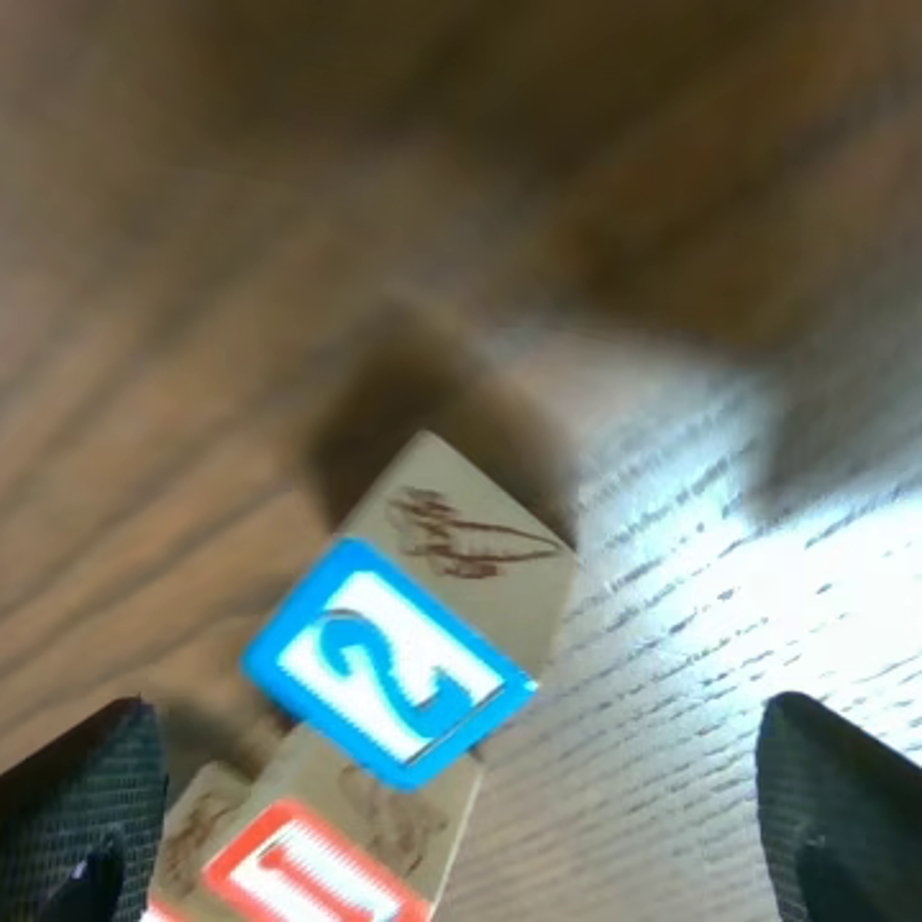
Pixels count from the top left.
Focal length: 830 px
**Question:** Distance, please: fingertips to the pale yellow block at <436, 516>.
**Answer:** roughly 3.1 cm

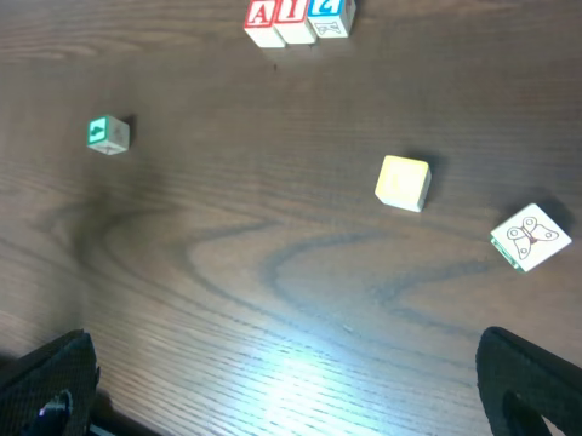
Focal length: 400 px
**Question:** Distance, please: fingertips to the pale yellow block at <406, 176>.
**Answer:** roughly 19.7 cm

